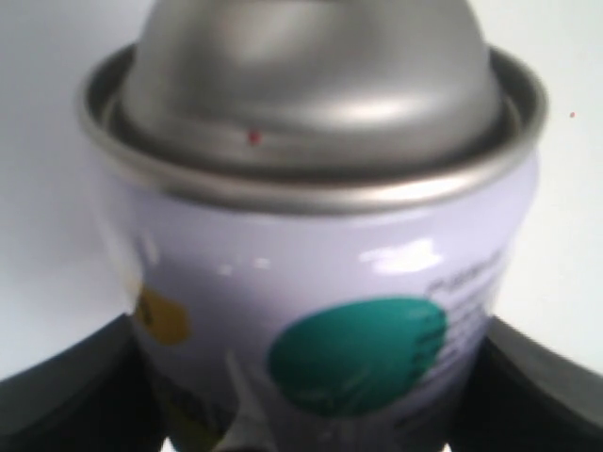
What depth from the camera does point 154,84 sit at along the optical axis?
17.9cm

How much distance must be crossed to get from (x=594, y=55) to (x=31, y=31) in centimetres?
30.1

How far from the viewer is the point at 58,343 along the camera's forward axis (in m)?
0.17

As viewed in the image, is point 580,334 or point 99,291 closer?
point 99,291

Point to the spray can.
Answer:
[321, 282]

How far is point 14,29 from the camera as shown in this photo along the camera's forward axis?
0.535ft

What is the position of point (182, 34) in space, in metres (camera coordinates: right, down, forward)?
(-0.046, -0.067, 0.181)

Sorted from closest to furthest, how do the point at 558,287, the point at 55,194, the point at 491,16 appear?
the point at 55,194 → the point at 491,16 → the point at 558,287

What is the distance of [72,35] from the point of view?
6.71 inches

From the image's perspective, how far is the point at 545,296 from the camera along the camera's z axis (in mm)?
279

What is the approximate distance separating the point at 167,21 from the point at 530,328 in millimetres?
253

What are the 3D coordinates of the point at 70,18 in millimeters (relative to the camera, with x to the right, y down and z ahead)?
(-83, -69, 170)

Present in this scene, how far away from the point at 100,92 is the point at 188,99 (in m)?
0.03

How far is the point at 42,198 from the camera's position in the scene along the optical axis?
6.67 inches

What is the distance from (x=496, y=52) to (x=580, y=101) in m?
0.07

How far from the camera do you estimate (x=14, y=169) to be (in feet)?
0.54

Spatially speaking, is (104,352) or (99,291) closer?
(104,352)

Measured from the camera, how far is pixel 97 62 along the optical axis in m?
0.17
